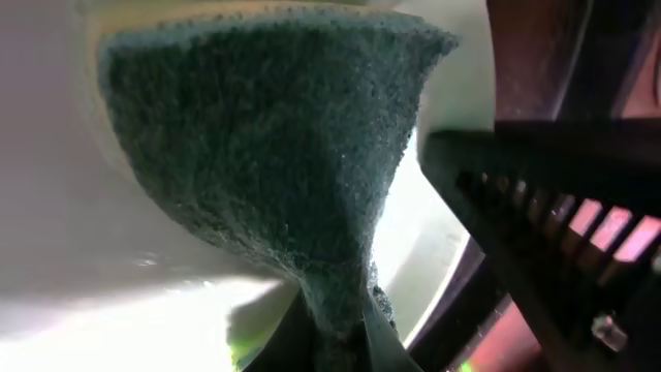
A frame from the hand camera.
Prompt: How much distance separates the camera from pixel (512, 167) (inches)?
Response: 3.3 inches

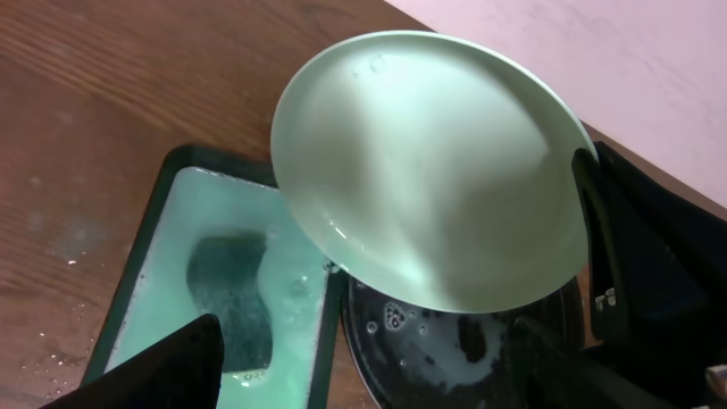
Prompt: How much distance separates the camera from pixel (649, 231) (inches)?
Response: 4.8 inches

